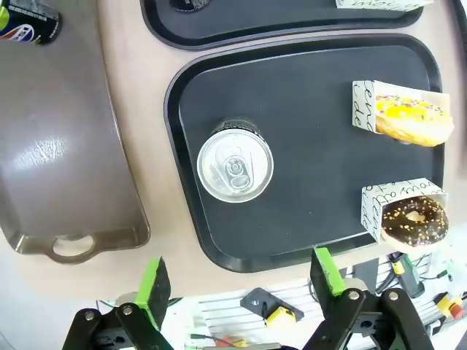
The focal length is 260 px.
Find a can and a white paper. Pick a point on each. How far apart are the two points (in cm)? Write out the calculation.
Can: pixel (236, 163), depth: about 17.8 cm
White paper: pixel (376, 196), depth: about 27.9 cm
Gap across the image: about 16.5 cm
Depth gap = 27.9 - 17.8 = 10.1 cm
Distance = sqrt(gap across the image^2 + depth gap^2) = sqrt(16.5^2 + 10.1^2) = 19.3 cm
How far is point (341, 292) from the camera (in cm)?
9.6
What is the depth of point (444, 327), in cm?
65.4
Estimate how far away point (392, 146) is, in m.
0.290
